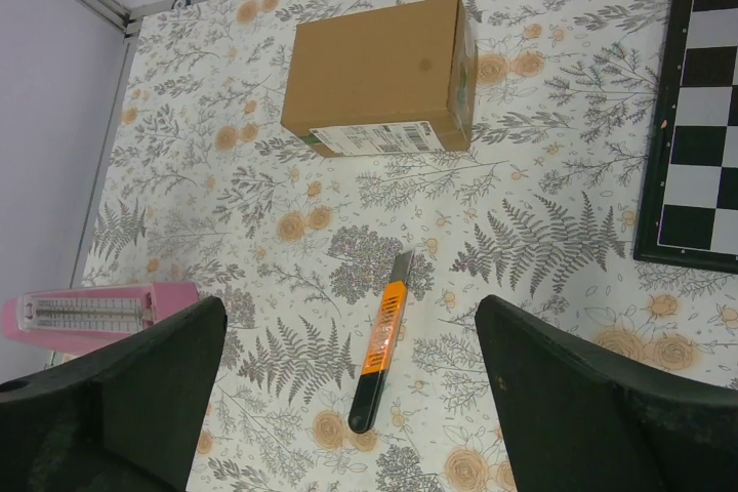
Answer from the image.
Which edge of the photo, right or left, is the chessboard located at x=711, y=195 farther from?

left

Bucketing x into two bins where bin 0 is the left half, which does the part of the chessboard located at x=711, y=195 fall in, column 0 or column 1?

column 1

